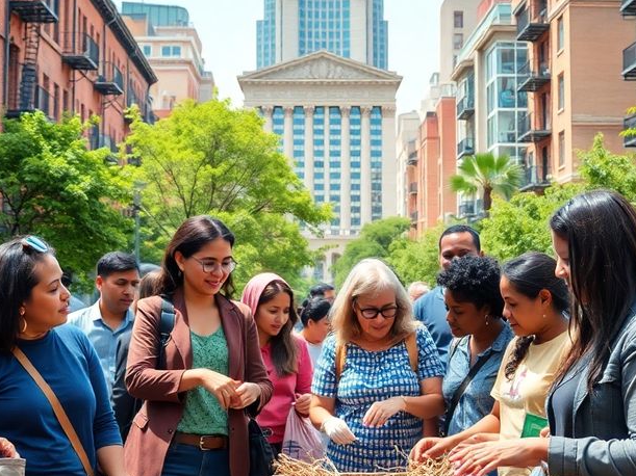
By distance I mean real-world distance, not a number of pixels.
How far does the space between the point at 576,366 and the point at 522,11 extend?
194ft

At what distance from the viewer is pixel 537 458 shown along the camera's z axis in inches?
148

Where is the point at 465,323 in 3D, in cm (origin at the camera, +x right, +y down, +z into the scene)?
(85, 49, 628)

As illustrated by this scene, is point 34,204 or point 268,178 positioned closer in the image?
point 34,204

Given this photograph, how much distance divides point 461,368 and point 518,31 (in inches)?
2140

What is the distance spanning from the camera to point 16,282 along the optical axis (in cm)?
470

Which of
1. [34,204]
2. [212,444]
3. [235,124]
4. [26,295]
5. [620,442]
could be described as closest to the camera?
[620,442]

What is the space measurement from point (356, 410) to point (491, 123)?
63.8 m

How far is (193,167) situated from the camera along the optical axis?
38.0m

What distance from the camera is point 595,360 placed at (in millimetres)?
3754

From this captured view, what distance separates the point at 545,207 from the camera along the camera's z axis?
3402 cm

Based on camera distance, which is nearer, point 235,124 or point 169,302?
point 169,302

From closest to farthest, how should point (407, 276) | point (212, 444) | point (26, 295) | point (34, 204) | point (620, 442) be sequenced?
point (620, 442) → point (26, 295) → point (212, 444) → point (34, 204) → point (407, 276)

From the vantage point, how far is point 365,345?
6.17m

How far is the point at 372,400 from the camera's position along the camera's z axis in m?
5.99

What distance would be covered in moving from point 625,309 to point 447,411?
2.43m

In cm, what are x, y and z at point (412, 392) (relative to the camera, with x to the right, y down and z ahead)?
(52, 85, 603)

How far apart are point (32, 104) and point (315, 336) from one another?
23084 millimetres

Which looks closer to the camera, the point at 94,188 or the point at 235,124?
the point at 94,188

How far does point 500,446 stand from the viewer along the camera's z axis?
12.3ft

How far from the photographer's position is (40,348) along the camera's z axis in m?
4.72

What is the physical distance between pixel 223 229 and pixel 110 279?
297 centimetres

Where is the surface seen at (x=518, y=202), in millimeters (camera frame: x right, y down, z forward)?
(6892, -1232, 37419)
